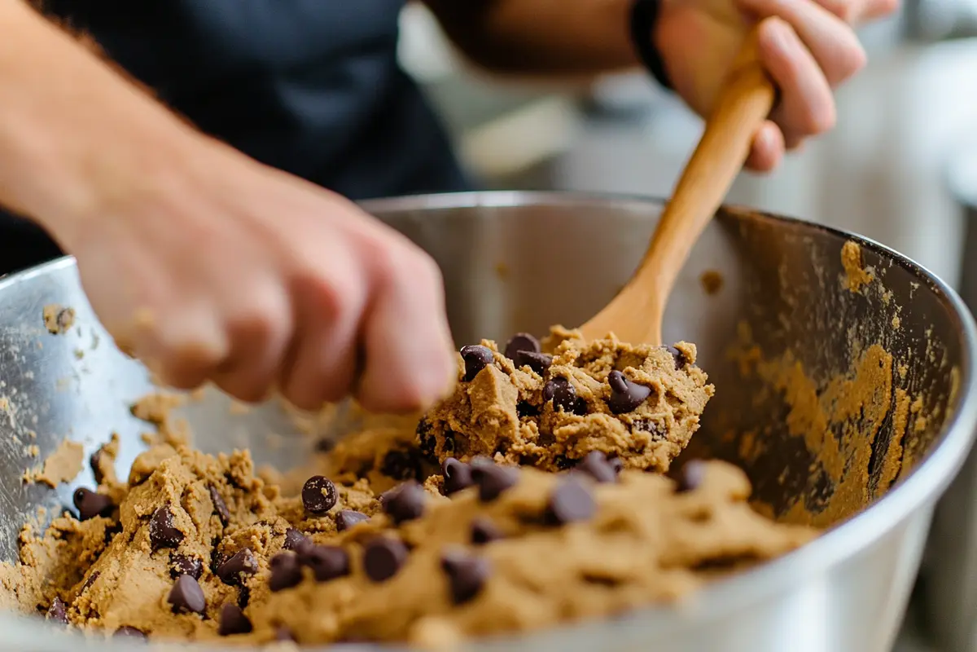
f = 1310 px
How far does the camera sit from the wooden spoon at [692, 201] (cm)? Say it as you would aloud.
forty-four centimetres
